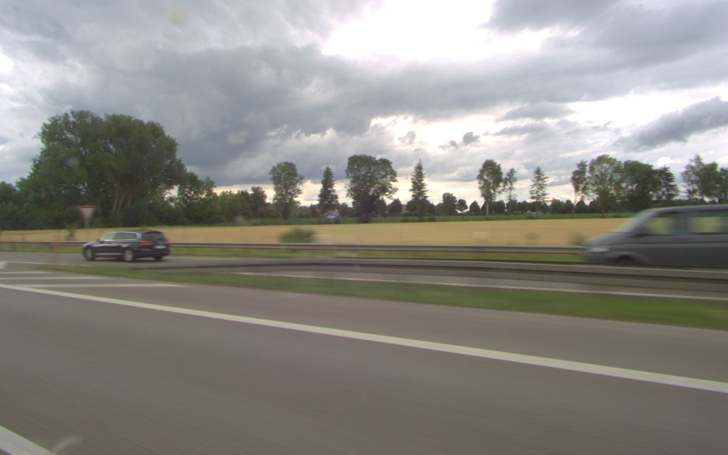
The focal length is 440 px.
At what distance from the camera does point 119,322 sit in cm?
684

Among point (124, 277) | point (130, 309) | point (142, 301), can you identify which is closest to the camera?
point (130, 309)

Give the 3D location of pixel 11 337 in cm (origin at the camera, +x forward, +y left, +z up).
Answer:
(588, 493, -148)

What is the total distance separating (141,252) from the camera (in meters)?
19.3

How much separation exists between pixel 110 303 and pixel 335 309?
181 inches

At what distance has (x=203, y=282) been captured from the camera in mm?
11823

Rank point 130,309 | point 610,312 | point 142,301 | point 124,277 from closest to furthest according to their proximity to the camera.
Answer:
1. point 610,312
2. point 130,309
3. point 142,301
4. point 124,277

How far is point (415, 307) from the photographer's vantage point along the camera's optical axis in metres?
8.23

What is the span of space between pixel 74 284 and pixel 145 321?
619 centimetres

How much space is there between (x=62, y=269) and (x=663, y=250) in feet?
61.6

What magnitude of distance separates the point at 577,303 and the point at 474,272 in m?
1.85

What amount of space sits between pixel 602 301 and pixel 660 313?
206cm

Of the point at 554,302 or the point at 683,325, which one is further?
the point at 554,302

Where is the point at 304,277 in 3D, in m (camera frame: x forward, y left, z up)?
(12.75, 1.75, -1.41)

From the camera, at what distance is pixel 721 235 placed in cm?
1061

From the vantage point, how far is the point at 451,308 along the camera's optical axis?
8.13 meters

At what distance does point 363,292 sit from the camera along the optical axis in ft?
31.5

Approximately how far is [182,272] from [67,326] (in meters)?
6.50

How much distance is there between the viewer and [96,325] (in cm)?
661

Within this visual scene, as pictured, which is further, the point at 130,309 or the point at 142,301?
the point at 142,301

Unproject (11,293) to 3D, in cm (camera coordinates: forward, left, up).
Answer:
(1001, 838, -150)

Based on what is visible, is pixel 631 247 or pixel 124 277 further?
pixel 124 277

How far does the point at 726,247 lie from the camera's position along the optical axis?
34.4ft
